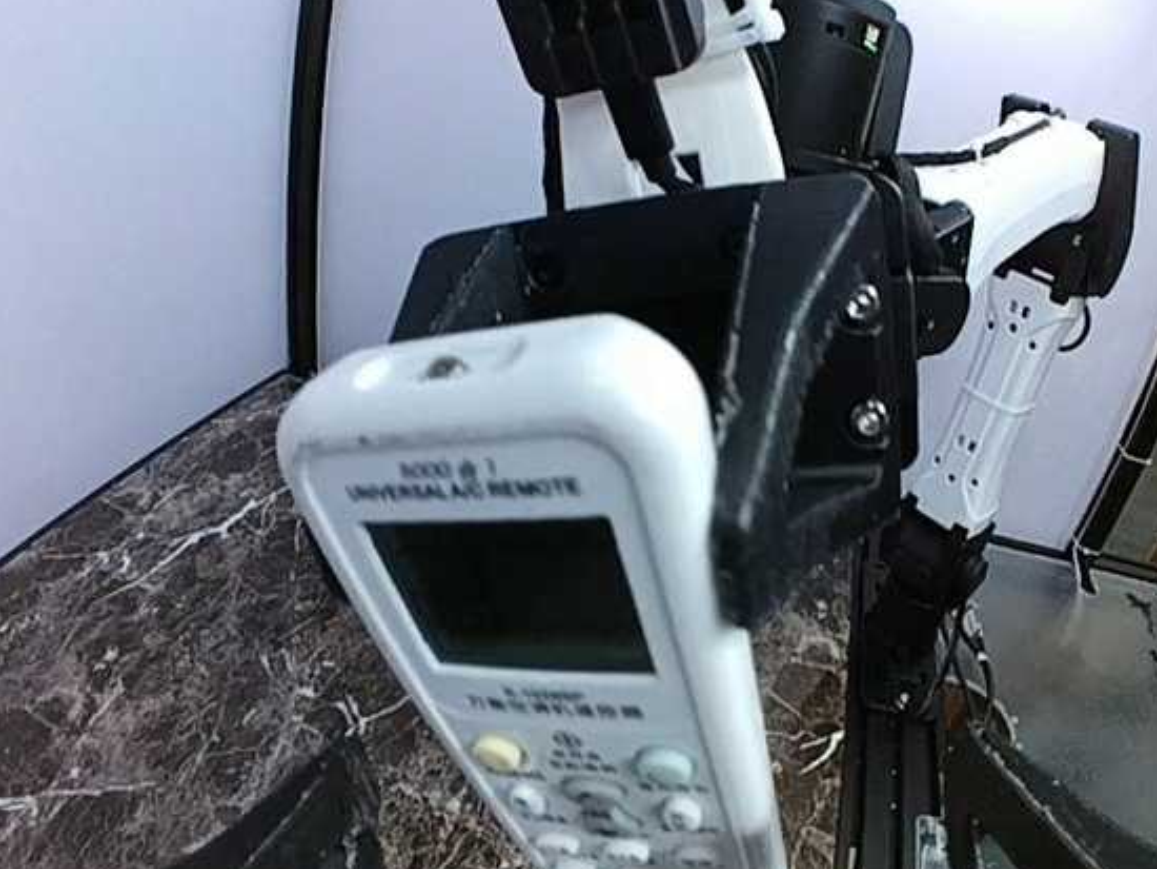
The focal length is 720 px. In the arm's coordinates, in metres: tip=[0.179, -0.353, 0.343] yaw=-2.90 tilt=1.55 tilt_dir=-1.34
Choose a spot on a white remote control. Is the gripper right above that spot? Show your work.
White remote control: at (503, 487)
Spot straight below the gripper: (664, 778)
Offset right in the picture ≈ -0.025 m
Offset up in the picture ≈ -0.005 m (measured in the arm's xy plane; from this camera angle, the point appears above the landing spot)
Picture right, in the arm's axes = (cos(yaw), sin(yaw)) = (cos(-2.90), sin(-2.90)) = (-0.971, -0.239)
Picture up, in the arm's axes = (-sin(yaw), cos(yaw)) = (0.239, -0.971)
Move = offset right × picture right + offset up × picture up = -0.025 × (-0.971, -0.239) + (-0.005) × (0.239, -0.971) = (0.023, 0.011) m
Target = tip + move = (0.179, -0.353) + (0.023, 0.011) = (0.202, -0.342) m
Distance to move = √(0.023² + 0.011²) = 0.025 m
Lined up (within 0.02 m)? 0.025 ≥ 0.02, so no
